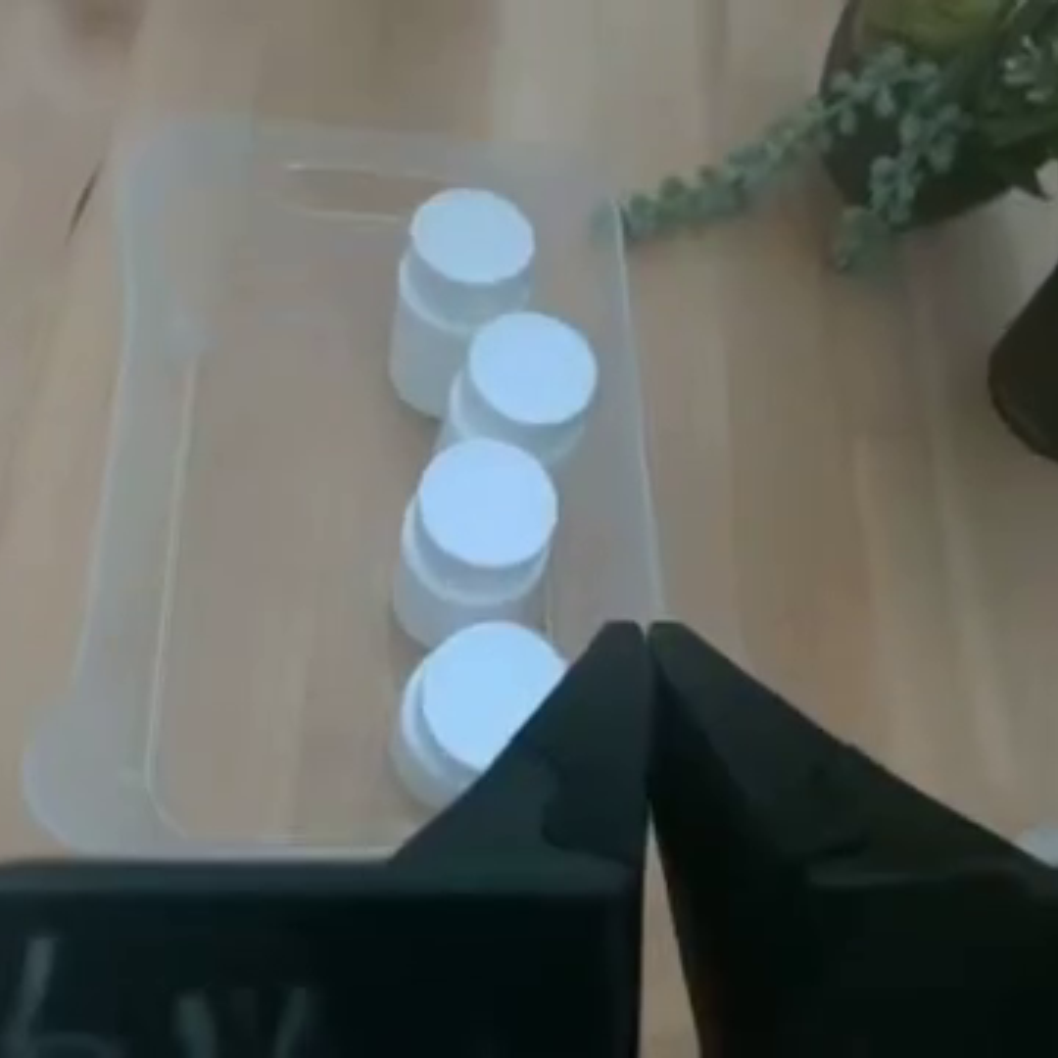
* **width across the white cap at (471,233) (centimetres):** 3.5
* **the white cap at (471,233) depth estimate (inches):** 10.5
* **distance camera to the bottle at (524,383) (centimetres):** 24.7
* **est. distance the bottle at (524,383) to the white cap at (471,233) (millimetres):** 51
